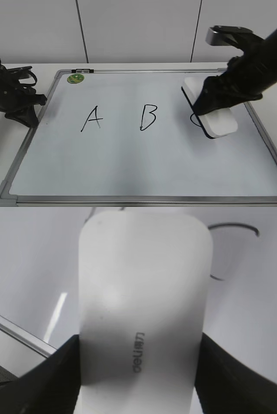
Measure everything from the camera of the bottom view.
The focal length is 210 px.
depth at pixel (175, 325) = 11 cm
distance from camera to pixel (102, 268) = 10 cm
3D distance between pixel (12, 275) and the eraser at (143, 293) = 29 cm
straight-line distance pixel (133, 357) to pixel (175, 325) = 3 cm
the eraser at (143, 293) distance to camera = 11 cm
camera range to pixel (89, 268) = 11 cm
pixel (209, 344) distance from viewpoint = 10 cm
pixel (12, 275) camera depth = 32 cm
